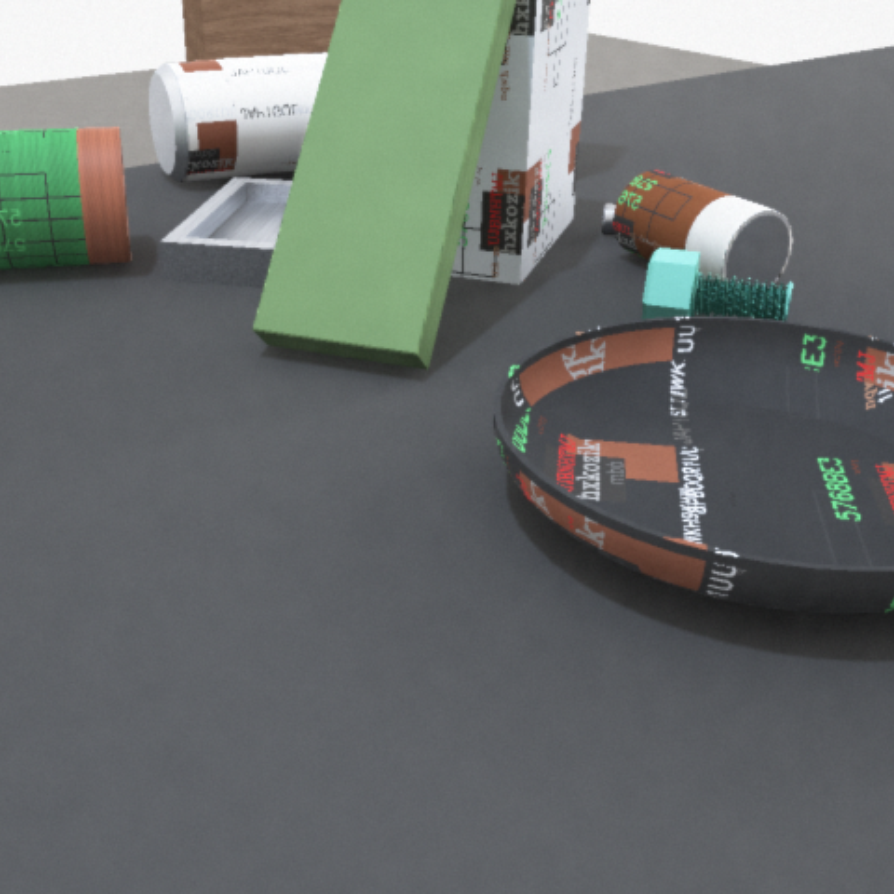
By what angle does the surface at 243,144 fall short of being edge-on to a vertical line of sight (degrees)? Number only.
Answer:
14
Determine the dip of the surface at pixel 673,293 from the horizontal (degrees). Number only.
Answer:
60
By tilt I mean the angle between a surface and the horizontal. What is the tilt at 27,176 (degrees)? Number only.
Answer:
56
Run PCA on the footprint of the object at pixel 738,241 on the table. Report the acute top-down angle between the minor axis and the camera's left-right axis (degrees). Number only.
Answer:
33
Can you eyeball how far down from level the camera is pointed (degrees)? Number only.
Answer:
27
